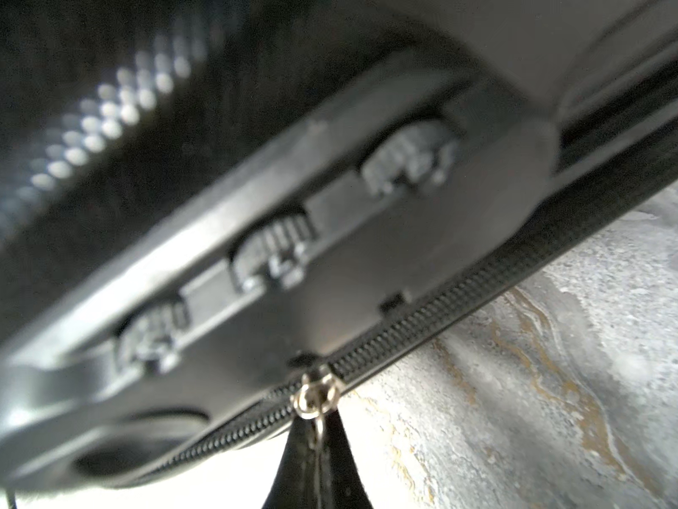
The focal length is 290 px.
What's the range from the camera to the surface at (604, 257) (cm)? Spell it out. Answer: Sixteen centimetres.
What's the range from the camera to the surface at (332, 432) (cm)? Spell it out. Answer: Eight centimetres.
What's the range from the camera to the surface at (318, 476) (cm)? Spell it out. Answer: Six centimetres.
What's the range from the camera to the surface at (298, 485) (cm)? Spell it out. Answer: Six centimetres.
